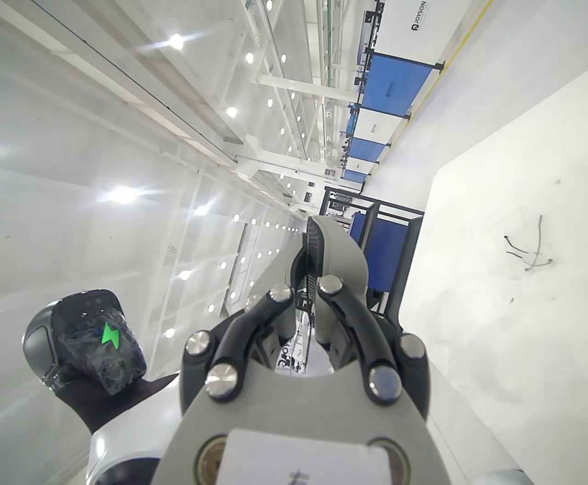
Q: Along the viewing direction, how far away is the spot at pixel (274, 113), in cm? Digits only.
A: 568.6
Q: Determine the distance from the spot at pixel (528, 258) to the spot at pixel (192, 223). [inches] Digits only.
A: 189.3
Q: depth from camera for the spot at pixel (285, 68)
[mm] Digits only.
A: 4805
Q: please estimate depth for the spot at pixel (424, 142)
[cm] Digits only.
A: 313.5
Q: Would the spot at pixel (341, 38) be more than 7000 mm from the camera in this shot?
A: No
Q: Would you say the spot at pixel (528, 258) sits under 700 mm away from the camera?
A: Yes
